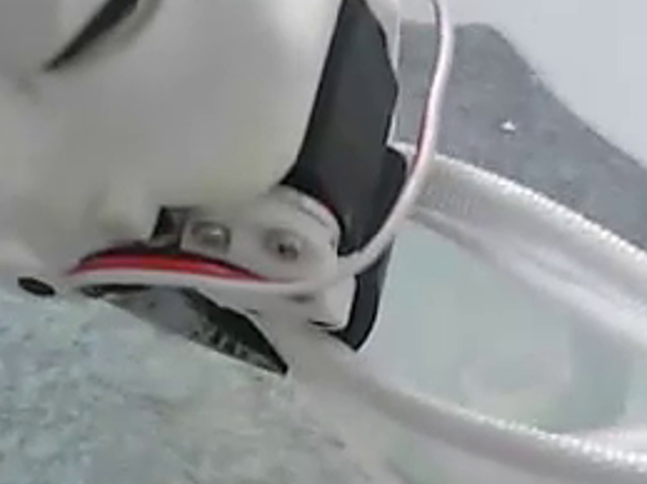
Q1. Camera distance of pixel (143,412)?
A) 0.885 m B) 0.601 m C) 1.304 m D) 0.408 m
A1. D) 0.408 m

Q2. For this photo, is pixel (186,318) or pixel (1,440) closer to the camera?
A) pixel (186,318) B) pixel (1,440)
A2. A) pixel (186,318)

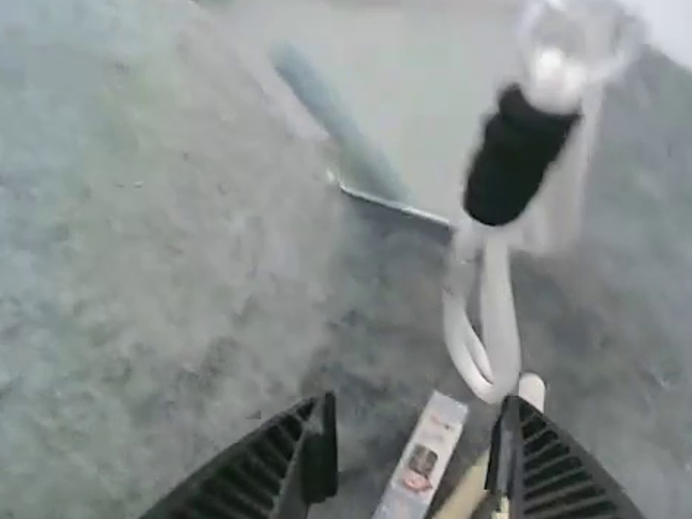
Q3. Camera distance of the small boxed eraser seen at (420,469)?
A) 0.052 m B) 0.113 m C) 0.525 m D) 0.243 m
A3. D) 0.243 m

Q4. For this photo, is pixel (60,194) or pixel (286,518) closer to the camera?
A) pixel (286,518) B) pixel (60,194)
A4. A) pixel (286,518)

